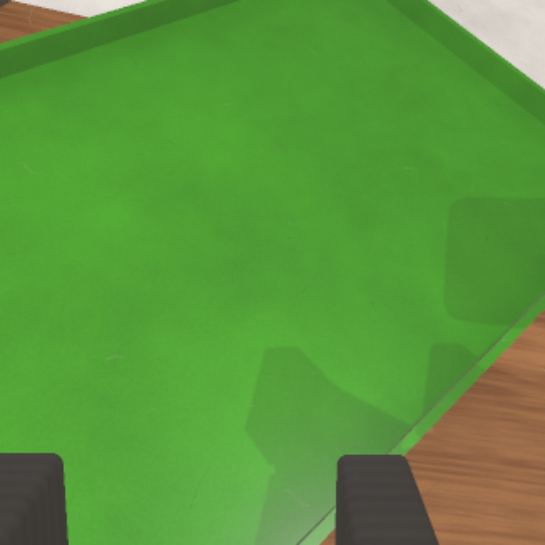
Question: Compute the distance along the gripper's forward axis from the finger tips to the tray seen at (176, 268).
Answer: 0.124 m

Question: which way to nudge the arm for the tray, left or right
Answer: Left

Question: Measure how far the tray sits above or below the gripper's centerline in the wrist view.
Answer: 0.005 m up

